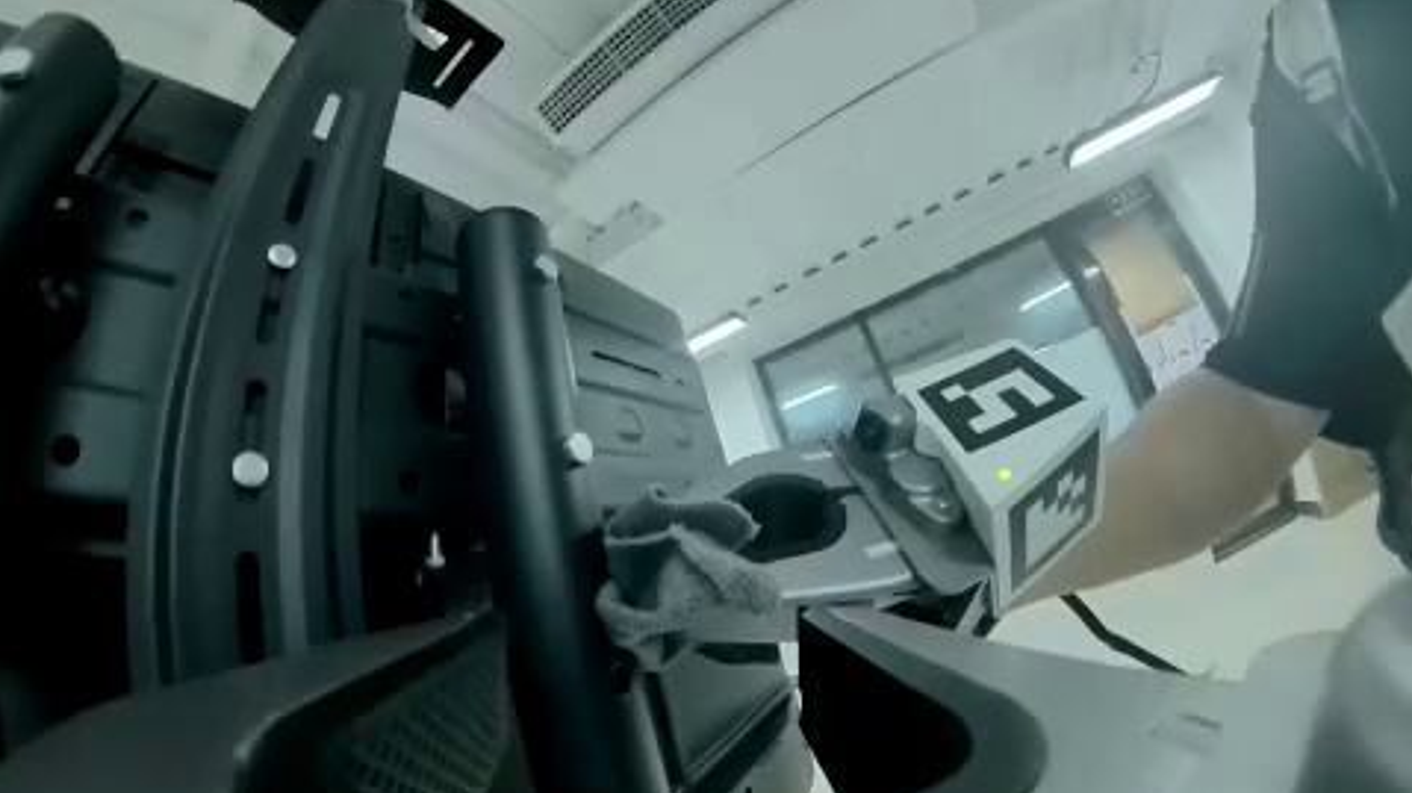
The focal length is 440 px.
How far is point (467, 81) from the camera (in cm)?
40.6
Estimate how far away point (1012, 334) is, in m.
2.811
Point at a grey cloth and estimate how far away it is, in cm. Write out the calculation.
Location: (673, 564)
Endpoints: (640, 495), (700, 613)
Apparent size = sqrt((700 - 640)**2 + (613 - 495)**2) = 132 px
True size ~ 4.2 cm
Distance = focal length * true size / apparent size = 440 * 4.2 / 132 = 14.0 cm
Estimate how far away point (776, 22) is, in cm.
107.4
